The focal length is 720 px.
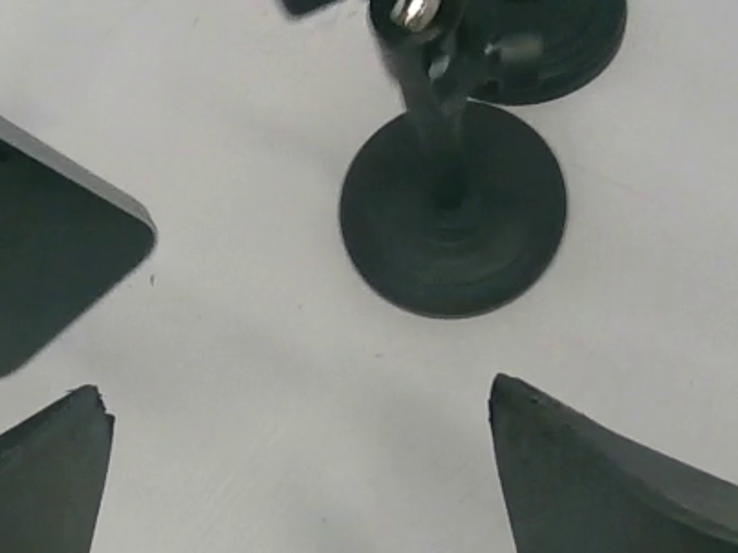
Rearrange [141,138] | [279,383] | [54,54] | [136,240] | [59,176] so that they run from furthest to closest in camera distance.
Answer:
[54,54] > [141,138] > [279,383] > [136,240] > [59,176]

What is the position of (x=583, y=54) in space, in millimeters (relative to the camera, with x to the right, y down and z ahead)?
(113, -118, 395)

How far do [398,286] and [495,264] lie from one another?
1.88 inches

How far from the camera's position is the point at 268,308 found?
372mm

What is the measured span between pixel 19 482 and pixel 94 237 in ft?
0.259

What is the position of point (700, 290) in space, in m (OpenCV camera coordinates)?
(0.153, 0.007, 0.345)

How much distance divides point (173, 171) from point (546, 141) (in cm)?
21.1

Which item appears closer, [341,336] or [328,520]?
[328,520]

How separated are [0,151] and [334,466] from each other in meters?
0.234

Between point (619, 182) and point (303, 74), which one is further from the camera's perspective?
point (303, 74)

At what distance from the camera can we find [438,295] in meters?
0.352

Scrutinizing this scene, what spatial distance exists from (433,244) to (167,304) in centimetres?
14.6

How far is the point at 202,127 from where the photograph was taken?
0.429 meters

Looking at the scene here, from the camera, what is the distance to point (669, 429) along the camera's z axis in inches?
12.60

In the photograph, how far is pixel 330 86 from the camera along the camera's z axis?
1.402 feet

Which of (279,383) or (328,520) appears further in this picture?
(279,383)

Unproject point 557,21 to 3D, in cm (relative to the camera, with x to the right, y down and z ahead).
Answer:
(10.1, -13.7, 40.2)

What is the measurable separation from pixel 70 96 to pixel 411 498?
335mm

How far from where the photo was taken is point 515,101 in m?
0.400

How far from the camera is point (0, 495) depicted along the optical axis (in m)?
0.091

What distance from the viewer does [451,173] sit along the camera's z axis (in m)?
0.335

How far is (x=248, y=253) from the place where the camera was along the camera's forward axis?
38.8 cm

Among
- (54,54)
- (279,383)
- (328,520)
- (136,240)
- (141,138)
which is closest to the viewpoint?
(136,240)
